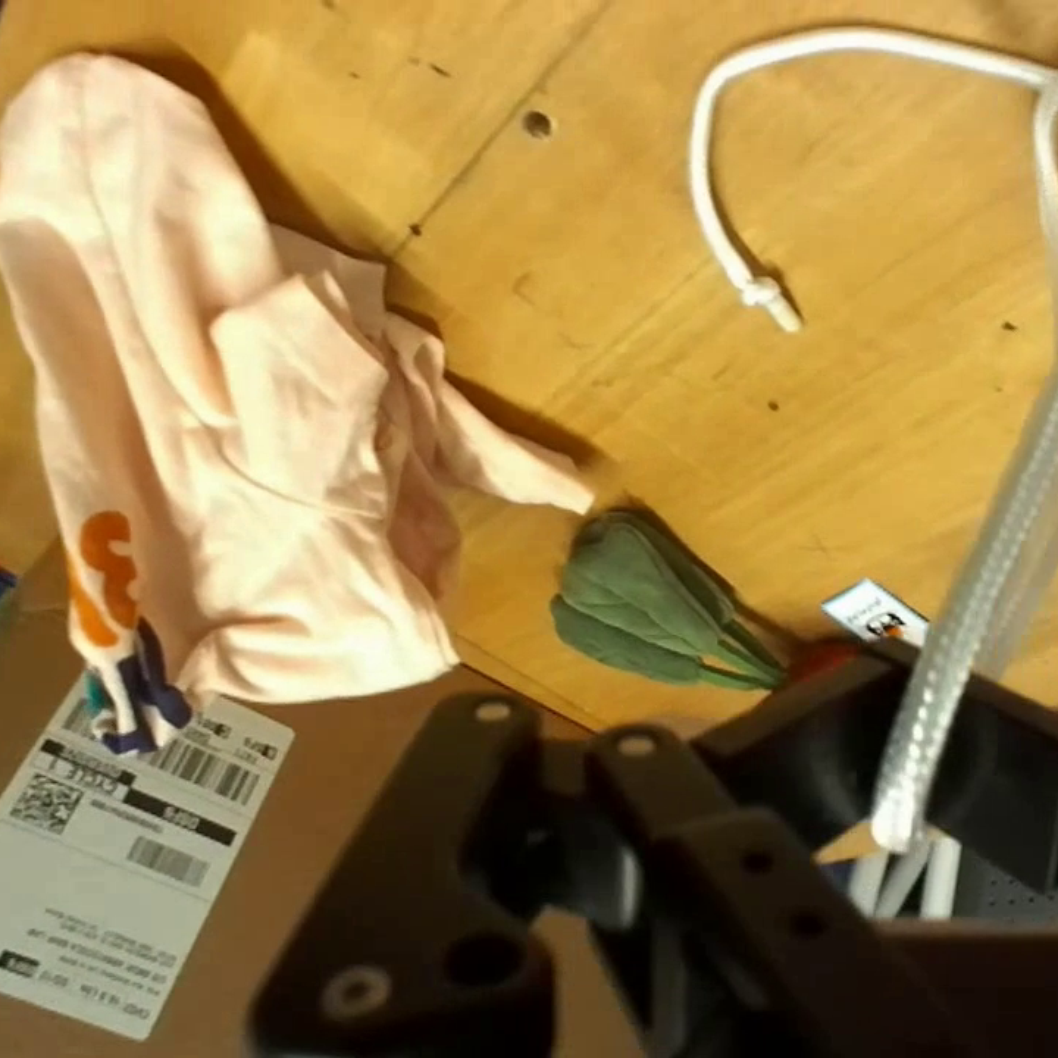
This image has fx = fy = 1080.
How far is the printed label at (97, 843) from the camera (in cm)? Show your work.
Physical size: about 10.1 cm
Edges: (1, 796), (214, 900)
Apparent size = sqrt((214 - 1)^2 + (900 - 796)^2) = 237 px
Depth = focal length * physical size / apparent size = 1080 * 10.1 / 237 = 46.0 cm
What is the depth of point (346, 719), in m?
0.570
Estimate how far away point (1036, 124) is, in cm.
30.4
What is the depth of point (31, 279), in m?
0.380
